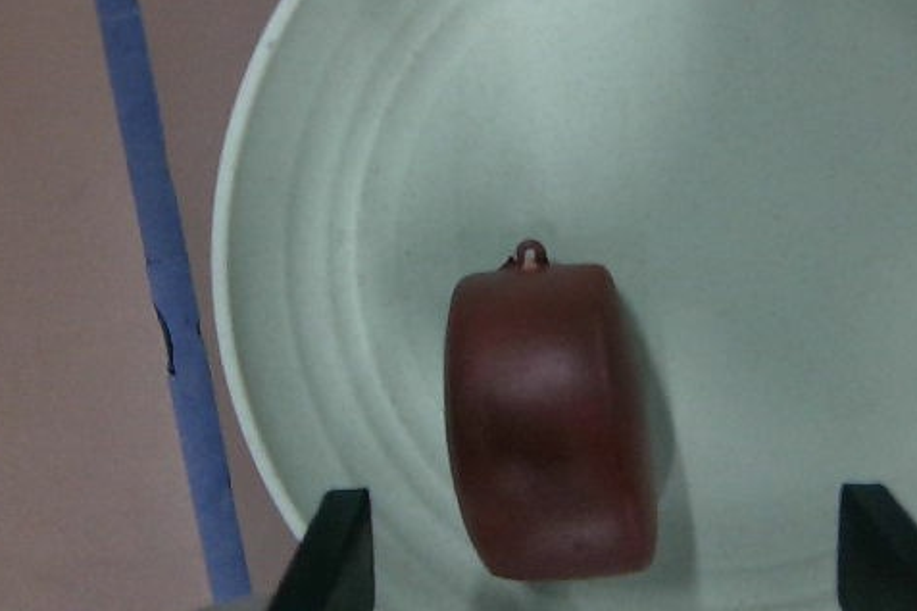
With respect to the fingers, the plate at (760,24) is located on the right.
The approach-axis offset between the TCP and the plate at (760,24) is 0.030 m.
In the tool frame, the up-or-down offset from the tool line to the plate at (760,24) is 0.091 m up.
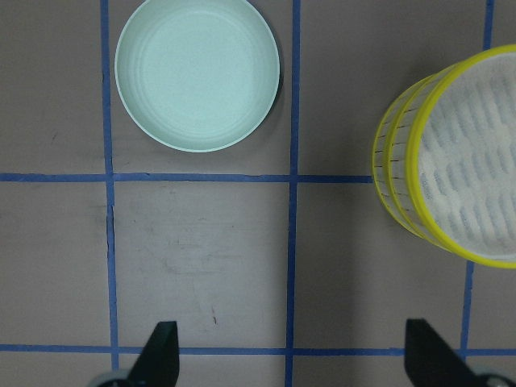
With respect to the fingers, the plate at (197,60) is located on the left.
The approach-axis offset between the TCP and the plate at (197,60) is 0.335 m.
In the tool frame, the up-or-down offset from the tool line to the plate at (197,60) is 0.194 m up.
